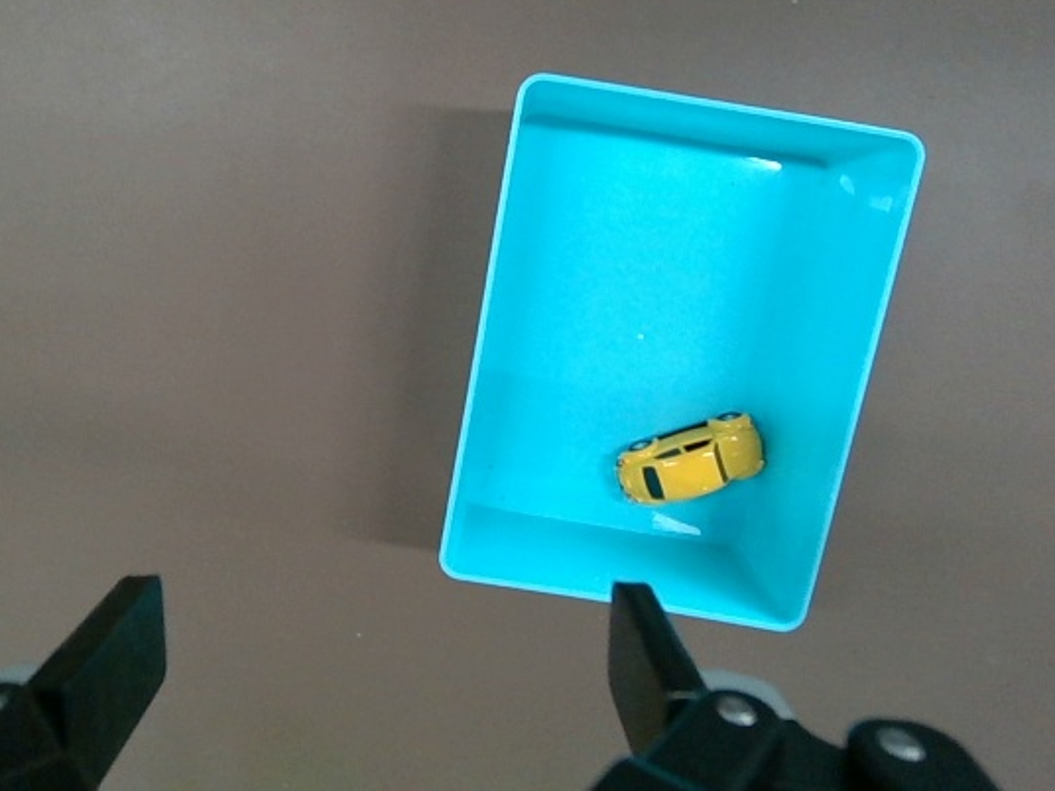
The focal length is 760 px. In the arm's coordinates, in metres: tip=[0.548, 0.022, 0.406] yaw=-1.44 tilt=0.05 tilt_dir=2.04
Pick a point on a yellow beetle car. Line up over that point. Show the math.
Yellow beetle car: pixel (691, 459)
Where the gripper would land: (452, 328)
Error right in the picture ≈ 0.170 m
Error up in the picture ≈ -0.090 m
Picture right, in the arm's axes = (cos(yaw), sin(yaw)) = (cos(-1.44), sin(-1.44)) = (0.130, -0.991)
Picture up, in the arm's axes = (-sin(yaw), cos(yaw)) = (0.991, 0.130)
Move = error right × picture right + error up × picture up = 0.170 × (0.130, -0.991) + (-0.090) × (0.991, 0.130) = (-0.067, -0.180) m
New position = tip + move = (0.548, 0.022) + (-0.067, -0.180) = (0.481, -0.158) m
Length of the move = √((-0.067)² + (-0.180)²) = 0.192 m
Already lined up (within 0.02 m)? 0.192 ≥ 0.02, so no
